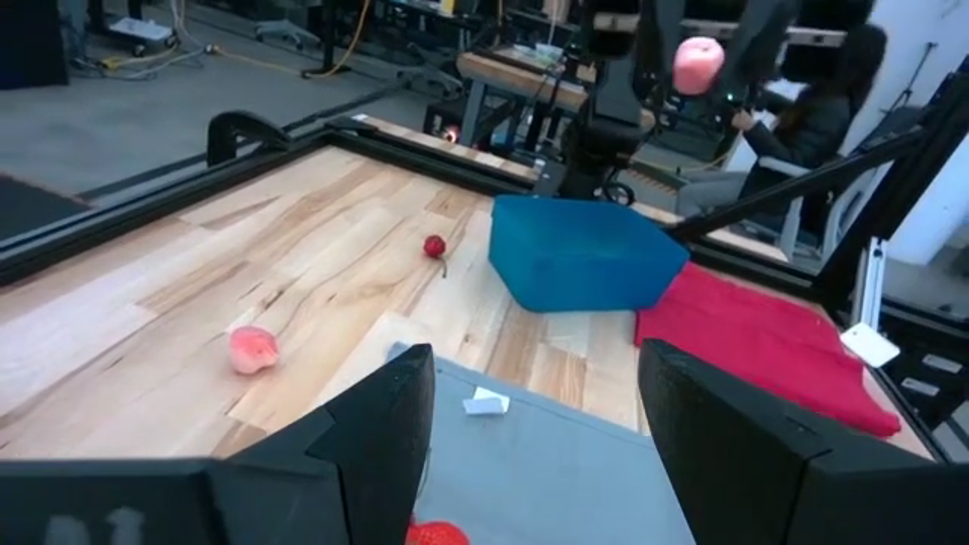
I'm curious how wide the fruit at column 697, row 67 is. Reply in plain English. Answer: Maybe 2.8 centimetres.
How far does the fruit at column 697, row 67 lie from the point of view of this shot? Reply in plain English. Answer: Depth: 30.0 centimetres.
